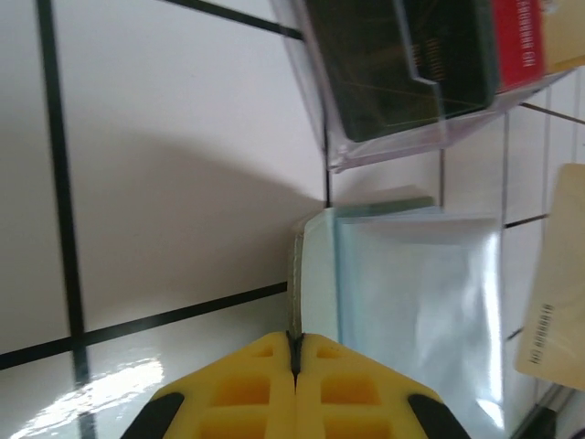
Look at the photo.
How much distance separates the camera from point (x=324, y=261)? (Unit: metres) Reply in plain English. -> Point (x=324, y=261) has a depth from the camera of 0.155 m.
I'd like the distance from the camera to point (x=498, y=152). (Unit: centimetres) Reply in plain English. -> Relative to the camera, point (x=498, y=152) sits at a depth of 27.4 cm.
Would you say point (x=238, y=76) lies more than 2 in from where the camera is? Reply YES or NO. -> YES
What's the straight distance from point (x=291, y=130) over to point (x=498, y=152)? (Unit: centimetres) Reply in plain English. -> The real-world distance between point (x=291, y=130) and point (x=498, y=152) is approximately 20.6 cm.
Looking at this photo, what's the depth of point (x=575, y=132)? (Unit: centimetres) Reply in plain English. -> Point (x=575, y=132) sits 40.9 cm from the camera.
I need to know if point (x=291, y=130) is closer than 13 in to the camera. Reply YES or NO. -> YES
